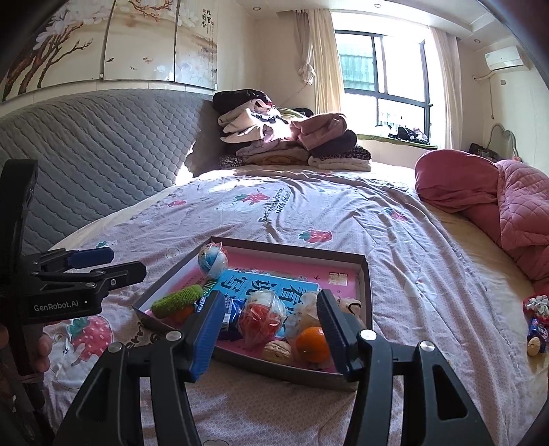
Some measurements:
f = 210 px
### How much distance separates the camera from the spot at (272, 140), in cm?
Roughly 123.3 centimeters.

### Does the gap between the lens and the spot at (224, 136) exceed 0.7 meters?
Yes.

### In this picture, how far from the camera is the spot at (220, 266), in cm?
Roughly 32.8 centimeters.

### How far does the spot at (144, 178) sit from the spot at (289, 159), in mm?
Roughly 848 millimeters.

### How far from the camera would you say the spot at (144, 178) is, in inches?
Roughly 32.2 inches.

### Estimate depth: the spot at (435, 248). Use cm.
Roughly 37.8 centimeters.

